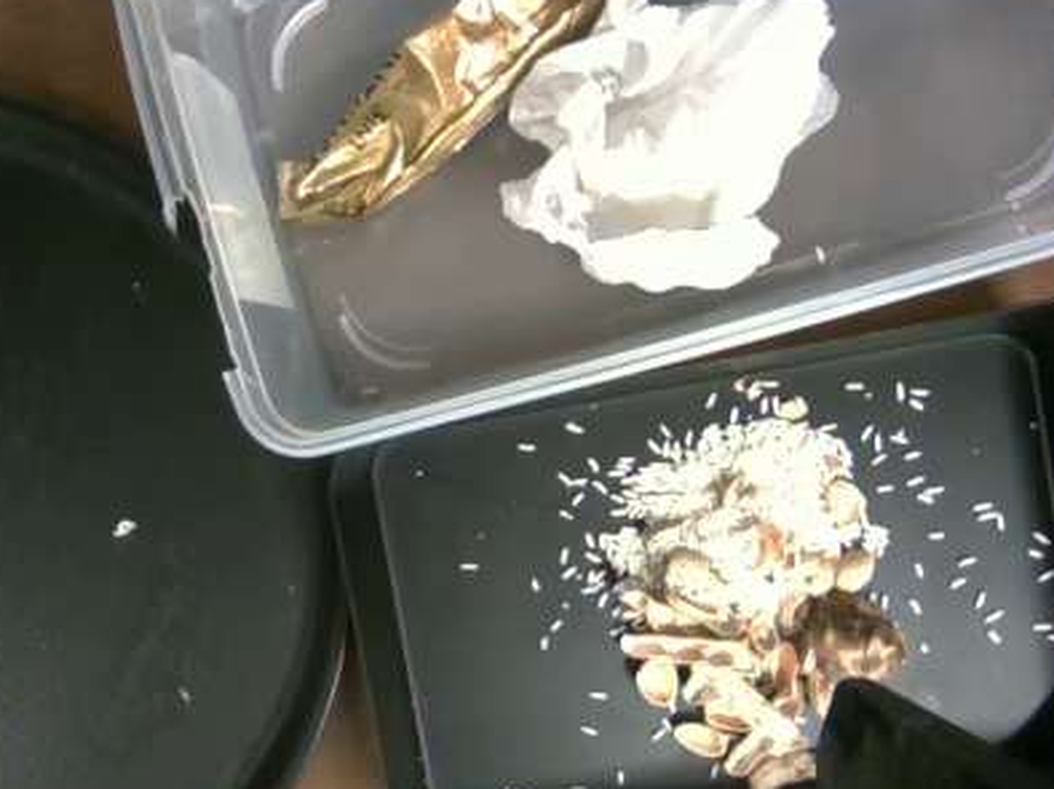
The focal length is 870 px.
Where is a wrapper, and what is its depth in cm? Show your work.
Position in the image: (437, 86)
Opposite edges: (431, 23), (504, 98)
Size in the image = √((504 - 431)² + (98 - 23)²) = 105 px
True size ≈ 3.6 cm
Distance from the camera = focal length · true size / size in the image = 870 · 3.6 / 105 = 29.8 cm
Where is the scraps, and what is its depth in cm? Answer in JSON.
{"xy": [747, 589], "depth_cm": 31.6}
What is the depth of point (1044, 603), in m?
0.32
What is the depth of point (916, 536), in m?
0.32
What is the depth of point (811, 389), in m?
0.32
